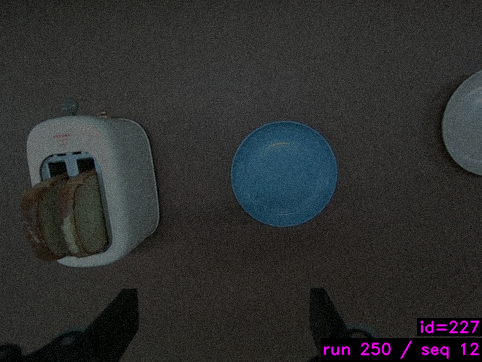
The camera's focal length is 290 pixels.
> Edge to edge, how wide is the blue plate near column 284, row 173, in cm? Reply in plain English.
Around 20.0cm across.
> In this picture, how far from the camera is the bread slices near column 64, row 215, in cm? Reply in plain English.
It's about 34.8cm away.
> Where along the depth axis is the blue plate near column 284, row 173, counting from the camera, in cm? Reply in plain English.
The camera is 56.0cm from the blue plate near column 284, row 173.
